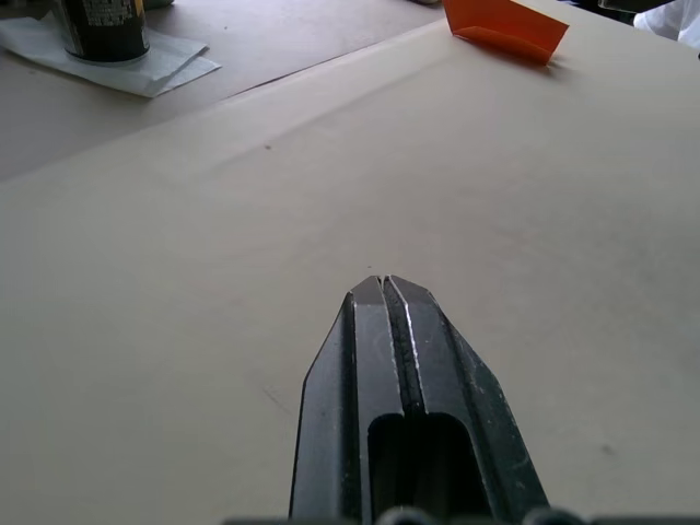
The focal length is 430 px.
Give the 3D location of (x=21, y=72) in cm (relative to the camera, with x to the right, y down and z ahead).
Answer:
(-21.8, -12.5, 28.0)

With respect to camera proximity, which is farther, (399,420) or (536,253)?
(536,253)

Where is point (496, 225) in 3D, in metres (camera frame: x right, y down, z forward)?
(0.080, -0.020, 0.238)

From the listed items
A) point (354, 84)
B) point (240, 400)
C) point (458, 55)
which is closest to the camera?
point (240, 400)

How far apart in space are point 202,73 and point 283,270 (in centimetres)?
19.5

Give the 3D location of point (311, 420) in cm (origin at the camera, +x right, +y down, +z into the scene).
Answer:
(-0.6, 2.3, 6.2)

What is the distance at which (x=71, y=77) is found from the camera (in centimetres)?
28.6

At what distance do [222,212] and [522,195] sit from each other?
0.575 feet

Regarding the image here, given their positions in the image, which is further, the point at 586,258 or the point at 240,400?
the point at 586,258

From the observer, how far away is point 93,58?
11.35 inches

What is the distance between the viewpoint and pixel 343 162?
0.26 m

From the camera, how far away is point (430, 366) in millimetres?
66

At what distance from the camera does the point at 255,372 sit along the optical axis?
6.17 inches

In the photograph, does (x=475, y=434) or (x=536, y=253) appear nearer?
(x=475, y=434)

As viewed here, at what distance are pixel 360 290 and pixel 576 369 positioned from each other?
0.14 m

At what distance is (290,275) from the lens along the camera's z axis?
0.632ft

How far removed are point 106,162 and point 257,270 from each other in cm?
11.4

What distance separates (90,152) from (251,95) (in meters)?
0.11

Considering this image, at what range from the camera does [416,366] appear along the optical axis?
66mm

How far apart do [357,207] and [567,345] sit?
121 millimetres

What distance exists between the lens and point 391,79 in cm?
34.6

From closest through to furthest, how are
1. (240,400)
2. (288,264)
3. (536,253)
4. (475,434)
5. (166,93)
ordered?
(475,434), (240,400), (288,264), (536,253), (166,93)

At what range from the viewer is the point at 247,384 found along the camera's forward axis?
6.02 inches
